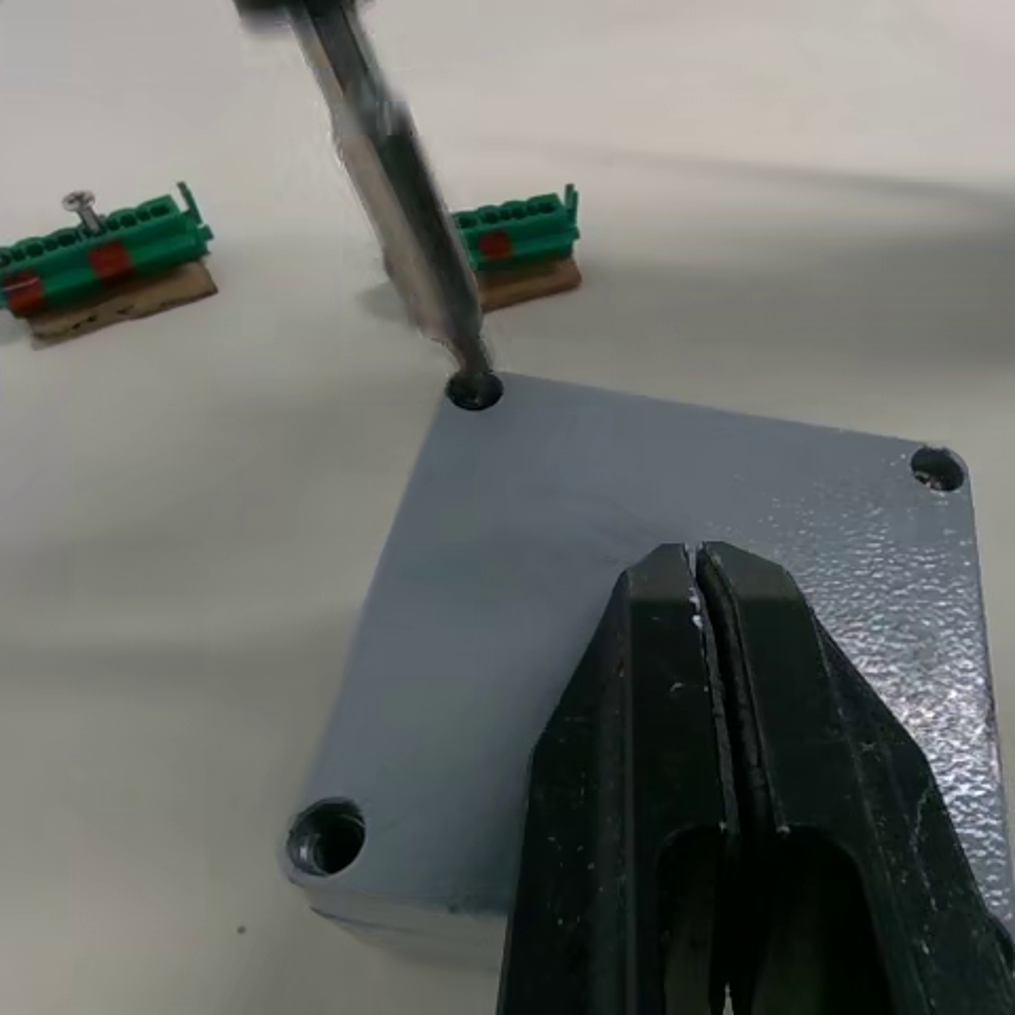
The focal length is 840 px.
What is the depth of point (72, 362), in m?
0.181
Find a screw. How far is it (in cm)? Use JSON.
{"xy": [79, 201], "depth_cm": 18.3}
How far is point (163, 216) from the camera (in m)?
0.188
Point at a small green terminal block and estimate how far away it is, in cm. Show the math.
Location: (517, 233)
Opposite edges: (514, 202), (530, 266)
Apparent span = √((530 − 514)² + (266 − 202)²) = 66 px
True span ≈ 1.5 cm
Distance from the camera = focal length × true span ÷ apparent span = 840 × 1.5 ÷ 66 = 19.1 cm
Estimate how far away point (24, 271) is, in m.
0.179
